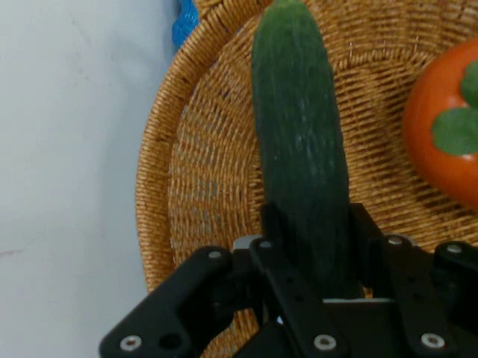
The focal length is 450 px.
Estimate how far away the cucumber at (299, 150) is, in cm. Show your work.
True span ≈ 3.4 cm
Opposite edges: (260, 156), (342, 145)
Apparent span = √((342 - 260)² + (156 - 145)²) = 83 px
Depth = focal length × true span / apparent span = 450 × 3.4 / 83 = 18.4 cm
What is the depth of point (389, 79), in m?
0.276
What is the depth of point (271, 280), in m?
0.122
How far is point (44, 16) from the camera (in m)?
0.379
